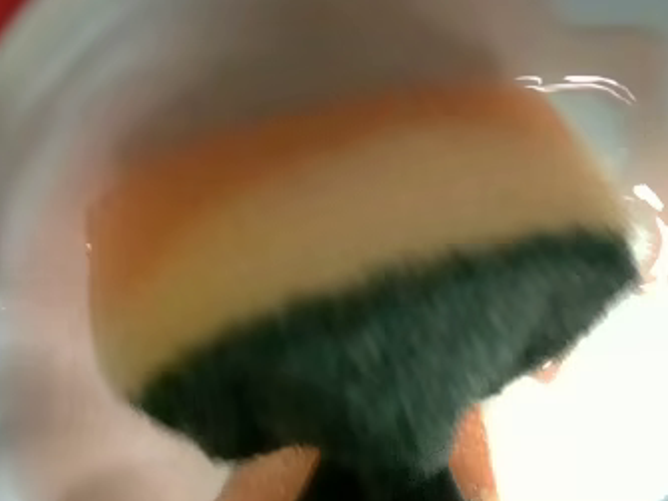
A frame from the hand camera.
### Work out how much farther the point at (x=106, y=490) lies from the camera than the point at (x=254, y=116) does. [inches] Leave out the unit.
1.0

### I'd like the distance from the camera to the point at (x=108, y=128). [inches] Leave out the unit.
3.0

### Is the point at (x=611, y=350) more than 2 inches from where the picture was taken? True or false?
true

